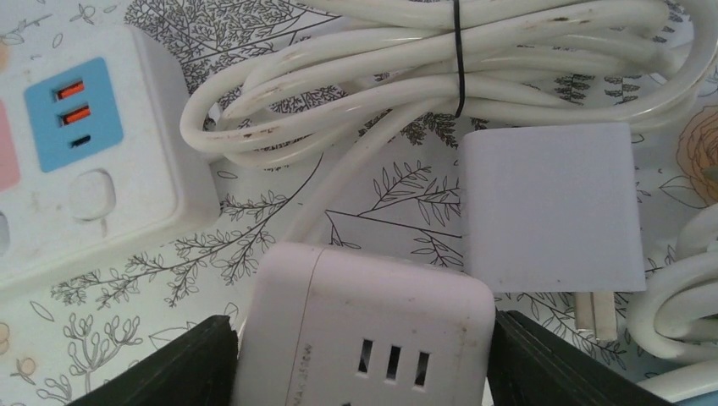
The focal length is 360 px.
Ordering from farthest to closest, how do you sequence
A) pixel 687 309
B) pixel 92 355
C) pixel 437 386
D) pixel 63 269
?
pixel 92 355, pixel 63 269, pixel 687 309, pixel 437 386

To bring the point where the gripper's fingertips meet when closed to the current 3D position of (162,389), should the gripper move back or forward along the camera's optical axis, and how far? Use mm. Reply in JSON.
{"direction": "back", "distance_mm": 31}

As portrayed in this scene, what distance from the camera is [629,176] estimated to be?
10.7 centimetres

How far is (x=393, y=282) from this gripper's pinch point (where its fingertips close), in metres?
0.021

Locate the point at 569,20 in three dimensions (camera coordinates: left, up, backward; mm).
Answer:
(-57, 51, -99)

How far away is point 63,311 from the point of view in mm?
153

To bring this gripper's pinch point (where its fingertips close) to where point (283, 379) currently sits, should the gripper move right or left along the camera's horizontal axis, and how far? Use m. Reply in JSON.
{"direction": "left", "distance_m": 0.019}

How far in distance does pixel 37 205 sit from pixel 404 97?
13.1 centimetres

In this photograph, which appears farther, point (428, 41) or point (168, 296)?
point (168, 296)

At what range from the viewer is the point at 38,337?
15.3cm

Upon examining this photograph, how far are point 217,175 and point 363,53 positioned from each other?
8.0cm

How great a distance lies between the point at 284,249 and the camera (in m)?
0.090

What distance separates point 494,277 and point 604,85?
3.53 inches

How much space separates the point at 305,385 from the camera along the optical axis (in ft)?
0.268

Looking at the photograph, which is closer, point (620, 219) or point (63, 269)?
point (620, 219)

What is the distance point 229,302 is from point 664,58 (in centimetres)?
17.4

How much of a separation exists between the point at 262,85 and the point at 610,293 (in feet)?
0.438

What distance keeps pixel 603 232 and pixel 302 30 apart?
135 millimetres

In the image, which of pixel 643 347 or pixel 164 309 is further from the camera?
pixel 164 309

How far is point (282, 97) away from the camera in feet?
0.396

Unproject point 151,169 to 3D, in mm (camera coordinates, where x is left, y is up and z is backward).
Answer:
(70, 12, -122)

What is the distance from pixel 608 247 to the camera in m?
0.105

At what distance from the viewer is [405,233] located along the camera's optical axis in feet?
0.458

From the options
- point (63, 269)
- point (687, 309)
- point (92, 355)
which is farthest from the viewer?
point (92, 355)

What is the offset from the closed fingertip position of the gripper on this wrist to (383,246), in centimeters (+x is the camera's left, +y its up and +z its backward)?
(-0.7, 1.8, -4.5)

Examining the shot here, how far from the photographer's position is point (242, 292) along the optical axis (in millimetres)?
145

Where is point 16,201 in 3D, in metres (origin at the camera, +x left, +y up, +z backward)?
(0.121, 0.002, -0.127)
